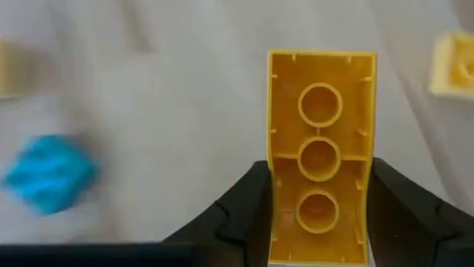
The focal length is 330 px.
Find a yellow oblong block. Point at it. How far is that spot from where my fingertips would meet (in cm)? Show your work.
Where the fingertips would meet: pixel (318, 173), depth ≈ 11.0 cm
Yellow oblong block: pixel (320, 132), depth ≈ 10.0 cm
Forward = object depth − fingertip depth = 10.0 − 11.0 = -1.0 cm
Right of the fingertips ≈ 0.0 cm
Down from the fingertips ≈ -1.4 cm
Total distance = √(forward² + right² + down²) = √((-1.0)² + 0.0² + (-1.4)²) = 1.7 cm
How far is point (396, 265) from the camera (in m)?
0.077
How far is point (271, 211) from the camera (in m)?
0.094
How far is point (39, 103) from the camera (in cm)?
19.9
